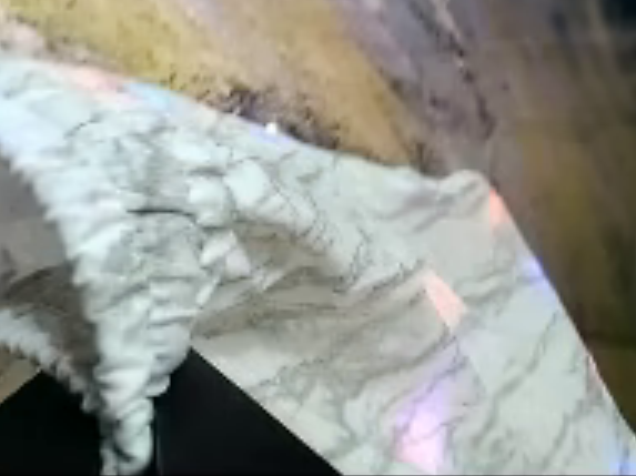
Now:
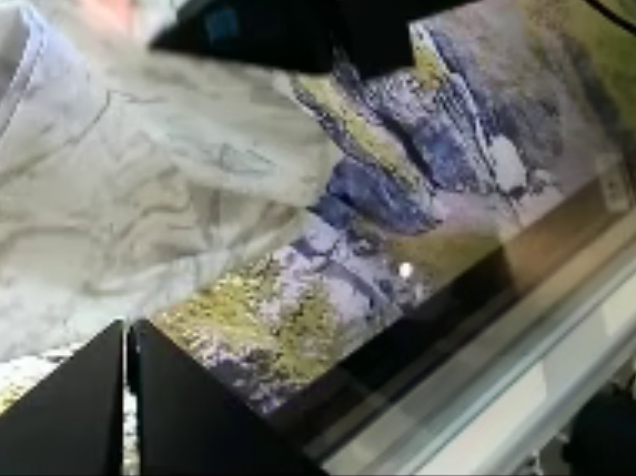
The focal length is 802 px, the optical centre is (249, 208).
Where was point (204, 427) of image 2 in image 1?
on the gripper
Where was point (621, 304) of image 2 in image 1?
out of view
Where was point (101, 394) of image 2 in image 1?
on the gripper
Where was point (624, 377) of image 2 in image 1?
out of view
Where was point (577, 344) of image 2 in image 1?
out of view
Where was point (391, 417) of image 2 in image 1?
out of view
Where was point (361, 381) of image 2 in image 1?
out of view
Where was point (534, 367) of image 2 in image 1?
out of view
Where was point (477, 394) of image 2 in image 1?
out of view
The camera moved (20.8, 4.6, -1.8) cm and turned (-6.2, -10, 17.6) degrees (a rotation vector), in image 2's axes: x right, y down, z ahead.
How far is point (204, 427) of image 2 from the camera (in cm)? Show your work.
In image 1: it moves with the camera, so can't triangulate
Estimated depth ≈ 11.3 cm
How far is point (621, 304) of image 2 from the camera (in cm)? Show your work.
In image 1: out of view, so can't triangulate
Estimated depth ≈ 69.6 cm
